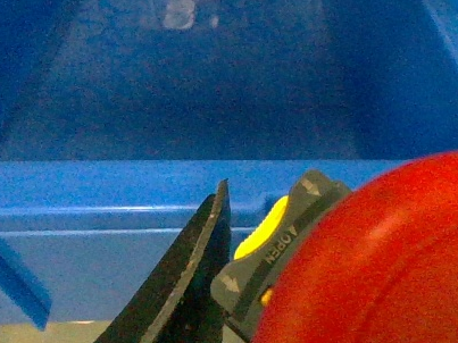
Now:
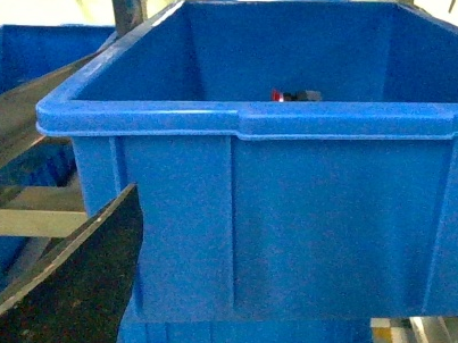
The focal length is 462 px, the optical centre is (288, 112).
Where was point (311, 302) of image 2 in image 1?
hidden
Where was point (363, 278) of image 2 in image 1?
hidden
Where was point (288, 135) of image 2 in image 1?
[2, 232]
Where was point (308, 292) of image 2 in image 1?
hidden
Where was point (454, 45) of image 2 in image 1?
out of view
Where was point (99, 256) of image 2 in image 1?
on the gripper
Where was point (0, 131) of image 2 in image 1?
out of view
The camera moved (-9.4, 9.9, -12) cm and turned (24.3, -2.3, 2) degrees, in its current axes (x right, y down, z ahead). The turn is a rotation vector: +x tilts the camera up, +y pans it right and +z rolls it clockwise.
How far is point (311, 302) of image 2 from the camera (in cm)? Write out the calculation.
Same point in image 1: hidden, so can't triangulate
Estimated depth ≈ 32.7 cm
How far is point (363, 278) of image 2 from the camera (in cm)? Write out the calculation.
Same point in image 1: hidden, so can't triangulate
Estimated depth ≈ 32.0 cm
